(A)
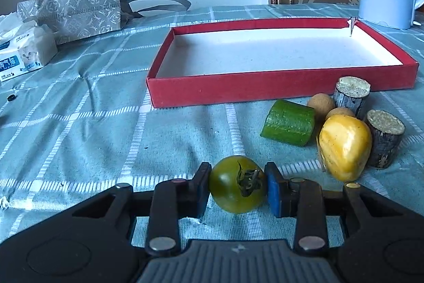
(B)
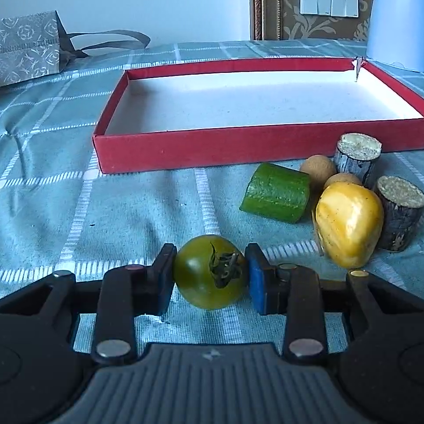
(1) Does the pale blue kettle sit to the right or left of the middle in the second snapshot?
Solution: Right
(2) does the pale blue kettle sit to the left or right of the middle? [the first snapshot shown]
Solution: Right
